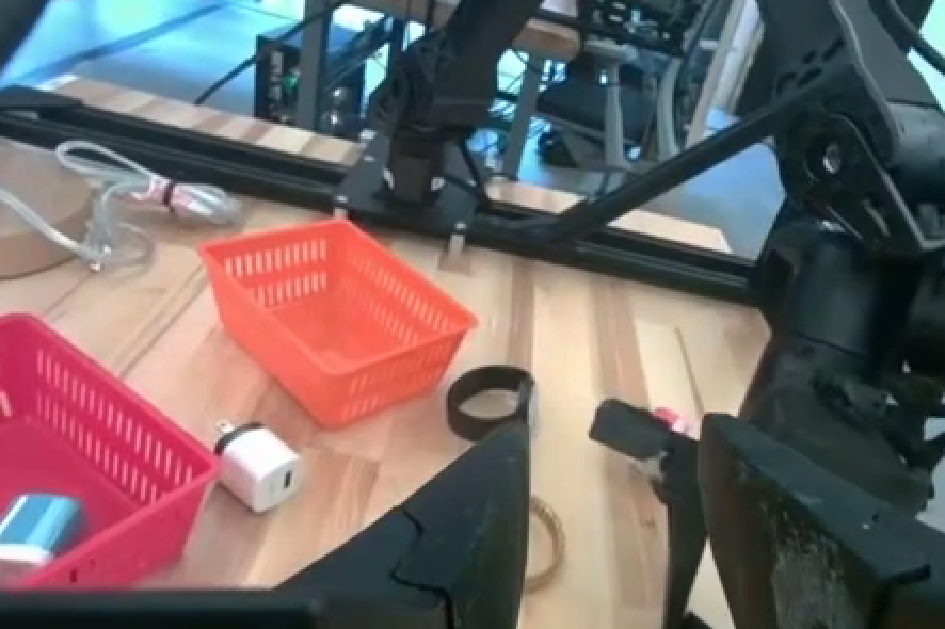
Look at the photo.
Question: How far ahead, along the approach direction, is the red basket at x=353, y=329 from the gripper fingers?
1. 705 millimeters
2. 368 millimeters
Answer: 2

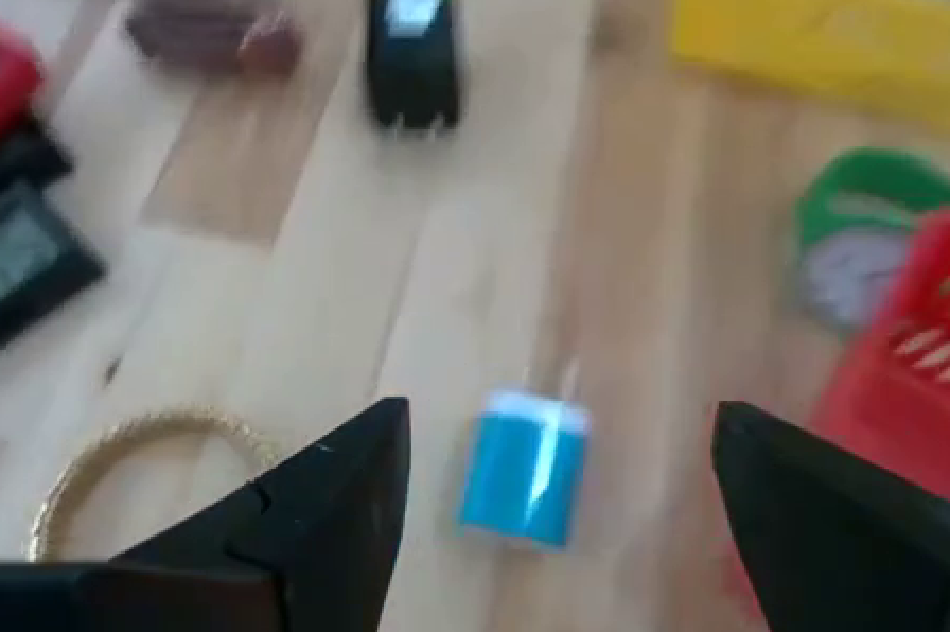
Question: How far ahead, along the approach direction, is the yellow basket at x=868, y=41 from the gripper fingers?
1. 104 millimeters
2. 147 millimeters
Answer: 2

